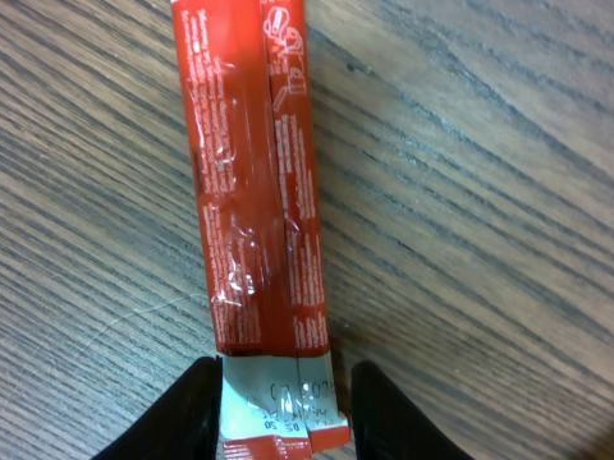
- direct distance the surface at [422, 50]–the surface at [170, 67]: 6 cm.
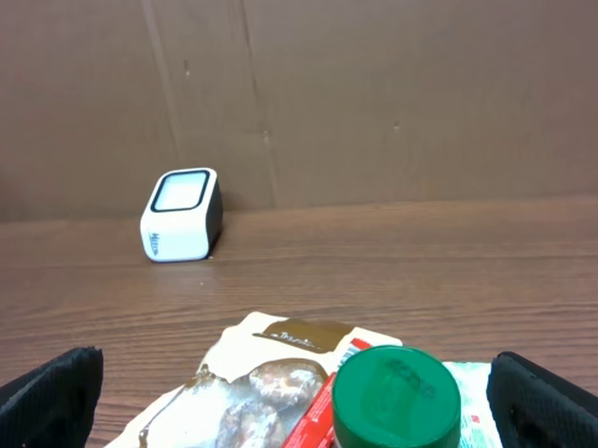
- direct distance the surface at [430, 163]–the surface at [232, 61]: 32 cm.
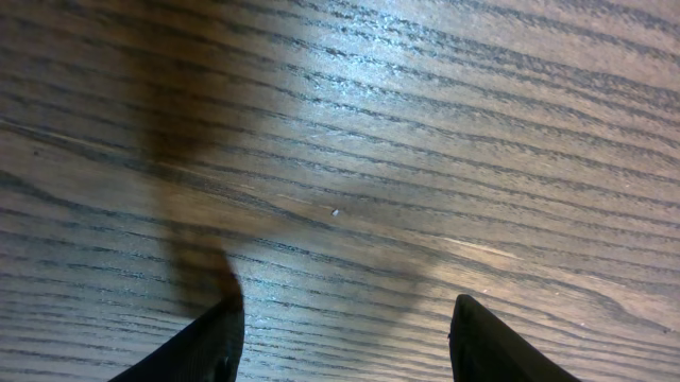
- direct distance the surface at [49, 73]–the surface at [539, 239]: 14 cm.
